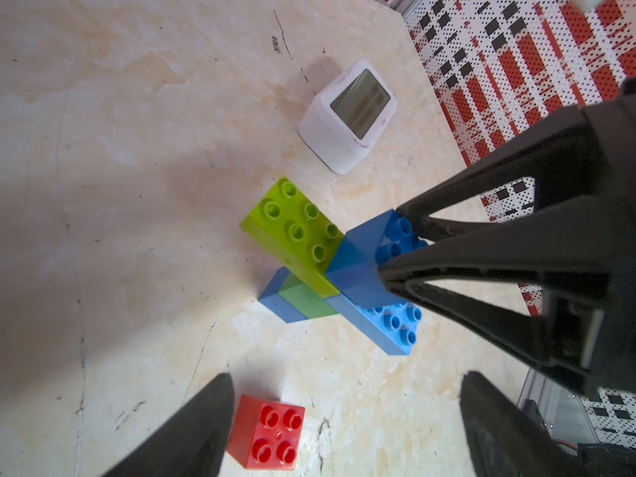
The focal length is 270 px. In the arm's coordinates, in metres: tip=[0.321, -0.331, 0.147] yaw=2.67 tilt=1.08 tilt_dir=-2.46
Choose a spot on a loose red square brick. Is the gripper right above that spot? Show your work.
Loose red square brick: at (266, 431)
Spot straight below the gripper: (233, 384)
Offset right in the picture ≈ 0.012 m
Offset up in the picture ≈ -0.024 m
Picture right, in the arm's axes = (cos(yaw), sin(yaw)) = (cos(2.67), sin(2.67)) = (-0.891, 0.454)
Picture up, in the arm's axes = (-sin(yaw), cos(yaw)) = (-0.454, -0.891)
Move = offset right × picture right + offset up × picture up = 0.012 × (-0.891, 0.454) + (-0.024) × (-0.454, -0.891) = (0.000, 0.027) m
Target = tip + move = (0.321, -0.331) + (0.000, 0.027) = (0.321, -0.304) m
Length of the move = √(0.000² + 0.027²) = 0.027 m
Lined up (within 0.02 m)? 0.027 ≥ 0.02, so no
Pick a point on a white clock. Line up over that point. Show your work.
White clock: at (348, 117)
Spot straight below the gripper: (233, 384)
Offset right in the picture ≈ 0.056 m
Offset up in the picture ≈ 0.233 m
Picture right, in the arm's axes = (cos(yaw), sin(yaw)) = (cos(2.67), sin(2.67)) = (-0.891, 0.454)
Picture up, in the arm's axes = (-sin(yaw), cos(yaw)) = (-0.454, -0.891)
Move = offset right × picture right + offset up × picture up = 0.056 × (-0.891, 0.454) + 0.233 × (-0.454, -0.891) = (-0.156, -0.182) m
Target = tip + move = (0.321, -0.331) + (-0.156, -0.182) = (0.165, -0.513) m
Length of the move = √((-0.156)² + (-0.182)²) = 0.240 m
Already lined up (within 0.02 m)? 0.240 ≥ 0.02, so no
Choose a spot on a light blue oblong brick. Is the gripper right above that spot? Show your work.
Light blue oblong brick: at (391, 326)
Spot straight below the gripper: (233, 384)
Offset right in the picture ≈ 0.057 m
Offset up in the picture ≈ 0.029 m
Picture right, in the arm's axes = (cos(yaw), sin(yaw)) = (cos(2.67), sin(2.67)) = (-0.891, 0.454)
Picture up, in the arm's axes = (-sin(yaw), cos(yaw)) = (-0.454, -0.891)
Move = offset right × picture right + offset up × picture up = 0.057 × (-0.891, 0.454) + 0.029 × (-0.454, -0.891) = (-0.064, 0.000) m
Target = tip + move = (0.321, -0.331) + (-0.064, 0.000) = (0.257, -0.331) m
Length of the move = √((-0.064)² + 0.000²) = 0.064 m
Lined up (within 0.02 m)? 0.064 ≥ 0.02, so no
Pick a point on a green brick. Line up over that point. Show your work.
Green brick: at (304, 300)
Spot straight below the gripper: (233, 384)
Offset right in the picture ≈ 0.021 m
Offset up in the picture ≈ 0.048 m
Picture right, in the arm's axes = (cos(yaw), sin(yaw)) = (cos(2.67), sin(2.67)) = (-0.891, 0.454)
Picture up, in the arm's axes = (-sin(yaw), cos(yaw)) = (-0.454, -0.891)
Move = offset right × picture right + offset up × picture up = 0.021 × (-0.891, 0.454) + 0.048 × (-0.454, -0.891) = (-0.041, -0.033) m
Target = tip + move = (0.321, -0.331) + (-0.041, -0.033) = (0.280, -0.364) m
Length of the move = √((-0.041)² + (-0.033)²) = 0.053 m
Already lined up (within 0.02 m)? 0.053 ≥ 0.02, so no
